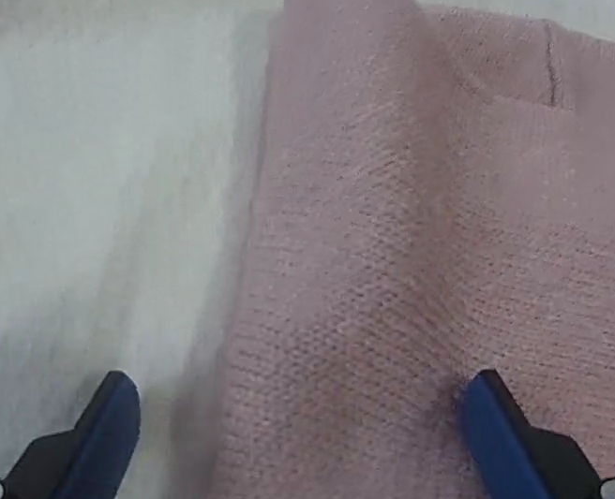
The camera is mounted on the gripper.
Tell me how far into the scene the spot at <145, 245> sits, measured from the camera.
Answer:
That's 5.1 inches.
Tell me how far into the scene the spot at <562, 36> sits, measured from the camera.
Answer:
That's 7.3 inches.
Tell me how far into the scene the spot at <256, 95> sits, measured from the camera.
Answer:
That's 6.1 inches.
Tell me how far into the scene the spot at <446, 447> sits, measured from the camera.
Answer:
That's 4.2 inches.
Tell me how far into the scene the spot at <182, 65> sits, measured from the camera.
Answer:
That's 6.1 inches.
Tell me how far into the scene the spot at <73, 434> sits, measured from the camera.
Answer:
That's 3.5 inches.
